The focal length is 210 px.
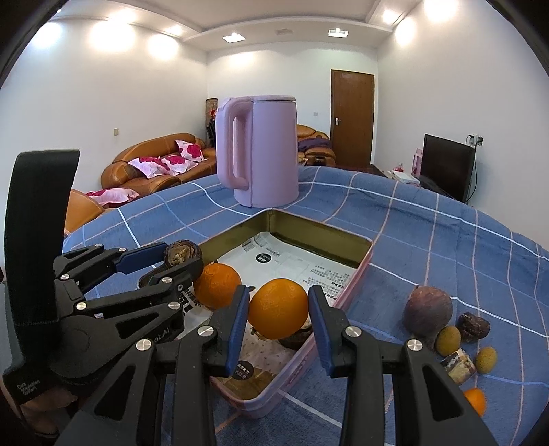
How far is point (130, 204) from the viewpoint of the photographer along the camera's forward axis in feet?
1.161

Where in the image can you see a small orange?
(475,401)

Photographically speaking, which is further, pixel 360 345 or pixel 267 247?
pixel 267 247

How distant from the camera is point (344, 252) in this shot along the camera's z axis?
9.48 inches

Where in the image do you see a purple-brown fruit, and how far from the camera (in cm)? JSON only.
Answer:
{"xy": [427, 312], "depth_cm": 13.6}

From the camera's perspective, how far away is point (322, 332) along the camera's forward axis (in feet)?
0.256

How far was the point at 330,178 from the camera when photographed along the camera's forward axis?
42.5cm

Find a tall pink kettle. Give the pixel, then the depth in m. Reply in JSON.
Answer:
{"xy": [259, 151], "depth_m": 0.347}

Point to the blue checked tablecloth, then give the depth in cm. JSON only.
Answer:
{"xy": [428, 233], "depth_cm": 28.5}

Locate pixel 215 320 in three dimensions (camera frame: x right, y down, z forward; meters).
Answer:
(-0.027, 0.037, 0.084)

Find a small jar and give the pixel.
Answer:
[458,365]

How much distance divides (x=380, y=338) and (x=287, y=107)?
36.7 centimetres

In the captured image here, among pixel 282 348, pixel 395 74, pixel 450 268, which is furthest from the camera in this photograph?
pixel 395 74

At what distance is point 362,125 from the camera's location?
3.510m

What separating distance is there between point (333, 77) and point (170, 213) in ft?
14.091

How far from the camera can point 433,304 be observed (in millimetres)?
135

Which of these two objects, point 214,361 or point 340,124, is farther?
point 340,124

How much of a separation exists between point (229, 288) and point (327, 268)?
0.387ft

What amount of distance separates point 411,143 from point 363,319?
9.231ft

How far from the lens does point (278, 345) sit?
0.159 metres

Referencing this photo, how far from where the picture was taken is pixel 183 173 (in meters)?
2.186

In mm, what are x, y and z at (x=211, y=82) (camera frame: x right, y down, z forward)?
(-1396, -3276, 3475)
